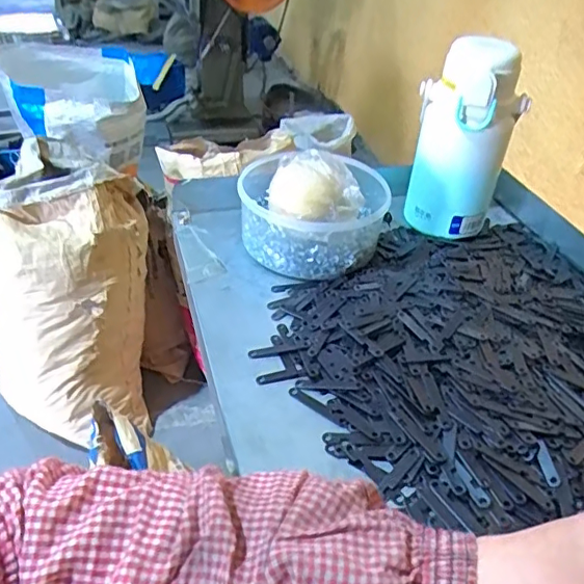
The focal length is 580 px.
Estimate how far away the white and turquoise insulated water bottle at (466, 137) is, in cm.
61.0
